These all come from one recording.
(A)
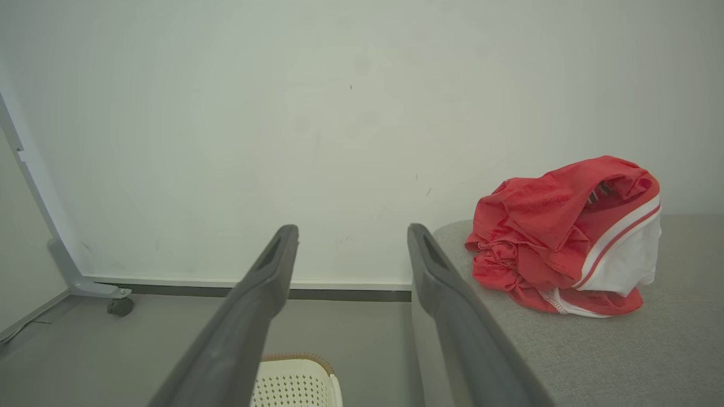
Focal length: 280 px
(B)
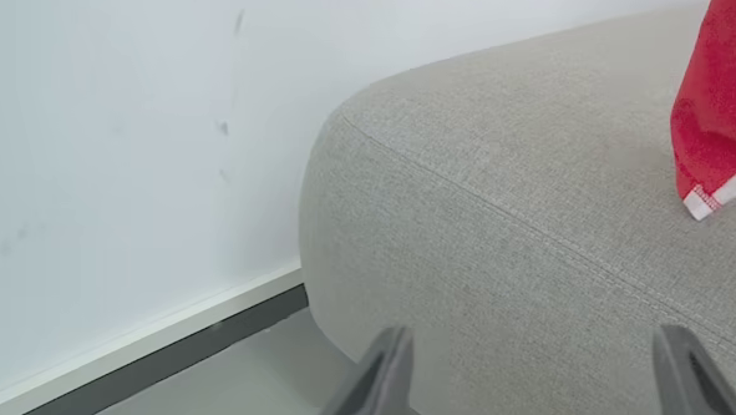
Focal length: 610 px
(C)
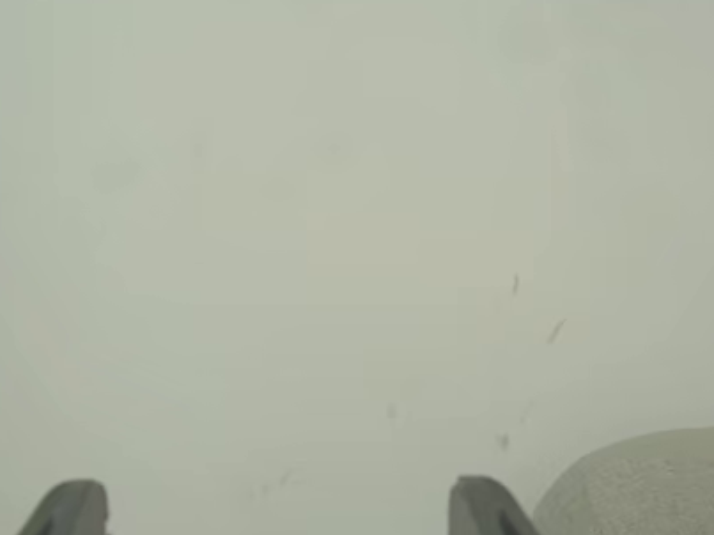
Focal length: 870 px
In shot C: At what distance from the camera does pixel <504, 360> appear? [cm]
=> Roughly 66.9 centimetres from the viewpoint.
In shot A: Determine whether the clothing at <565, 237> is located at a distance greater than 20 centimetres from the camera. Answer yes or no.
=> Yes
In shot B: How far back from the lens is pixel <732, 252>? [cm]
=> 34.0 centimetres from the camera.
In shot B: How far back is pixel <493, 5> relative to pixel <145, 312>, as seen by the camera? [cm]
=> It's 14.9 centimetres deeper.
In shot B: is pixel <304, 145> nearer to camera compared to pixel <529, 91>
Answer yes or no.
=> No
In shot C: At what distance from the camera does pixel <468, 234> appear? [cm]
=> Looks like 65.0 centimetres.
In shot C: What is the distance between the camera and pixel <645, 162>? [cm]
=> Its depth is about 63.4 centimetres.
